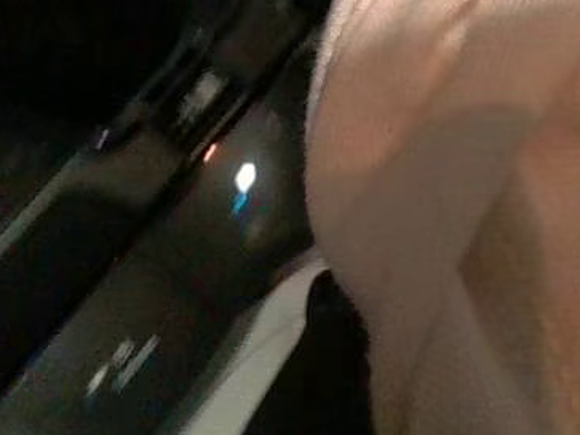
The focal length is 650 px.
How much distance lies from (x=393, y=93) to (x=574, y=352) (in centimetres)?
3.4

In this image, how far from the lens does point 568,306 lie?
55mm

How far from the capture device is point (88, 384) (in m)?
0.336

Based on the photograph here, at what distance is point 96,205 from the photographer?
32.1 cm

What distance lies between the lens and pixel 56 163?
1.017 ft

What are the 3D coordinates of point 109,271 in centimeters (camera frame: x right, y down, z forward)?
(-8.7, 2.6, 33.2)

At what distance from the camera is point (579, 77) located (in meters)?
0.063

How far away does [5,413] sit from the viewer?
0.316 metres

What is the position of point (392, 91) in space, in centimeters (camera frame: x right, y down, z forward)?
(1.2, -1.4, 7.3)

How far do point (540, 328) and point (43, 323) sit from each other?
29.8 cm

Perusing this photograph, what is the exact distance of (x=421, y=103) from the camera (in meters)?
0.070

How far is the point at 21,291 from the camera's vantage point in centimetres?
31.0

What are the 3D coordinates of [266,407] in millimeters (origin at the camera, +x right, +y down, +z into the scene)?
(-2, 19, 66)

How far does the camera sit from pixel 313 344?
6.8 centimetres
